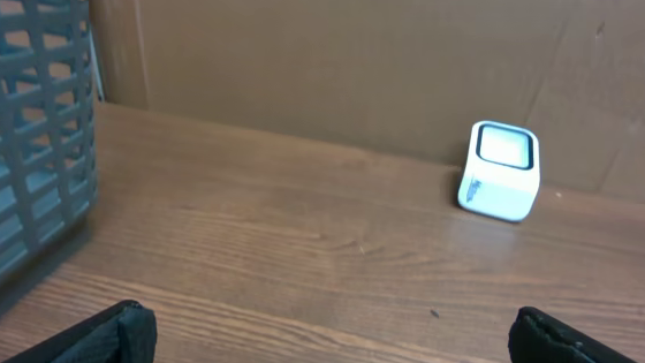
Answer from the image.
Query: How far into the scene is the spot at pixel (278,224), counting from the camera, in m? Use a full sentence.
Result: The spot at pixel (278,224) lies at roughly 0.420m from the camera.
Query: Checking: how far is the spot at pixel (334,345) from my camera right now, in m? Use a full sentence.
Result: Relative to the camera, the spot at pixel (334,345) sits at a depth of 0.288m.
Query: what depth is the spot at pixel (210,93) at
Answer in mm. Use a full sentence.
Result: The estimated depth of the spot at pixel (210,93) from the camera is 699mm.
